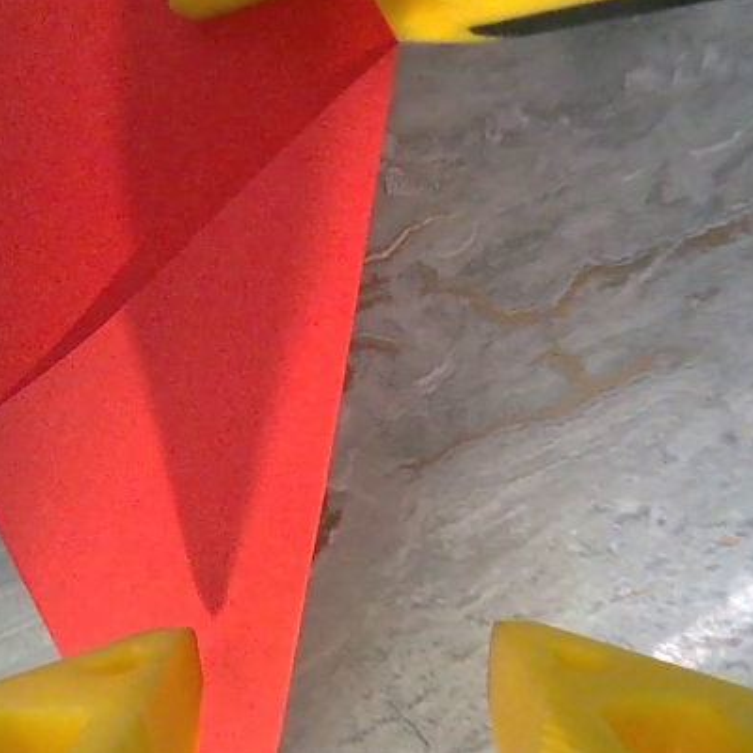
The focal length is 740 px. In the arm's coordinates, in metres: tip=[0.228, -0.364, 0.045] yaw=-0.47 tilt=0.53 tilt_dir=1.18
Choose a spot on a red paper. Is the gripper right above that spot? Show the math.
Red paper: pixel (104, 196)
Spot straight below the gripper: (348, 616)
Error right in the image ≈ -0.038 m
Error up in the image ≈ 0.067 m
Image right, in the arm's axes = (cos(yaw), sin(yaw)) = (cos(-0.47), sin(-0.47)) = (0.892, -0.453)
Image up, in the arm's axes = (-sin(yaw), cos(yaw)) = (0.453, 0.892)
Move = error right × image right + error up × image up = -0.038 × (0.892, -0.453) + 0.067 × (0.453, 0.892) = (-0.004, 0.077) m
New position = tip + move = (0.228, -0.364) + (-0.004, 0.077) = (0.224, -0.287) m
Length of the move = √((-0.004)² + 0.077²) = 0.077 m
Lined up (within 0.02 m)? 0.077 ≥ 0.02, so no
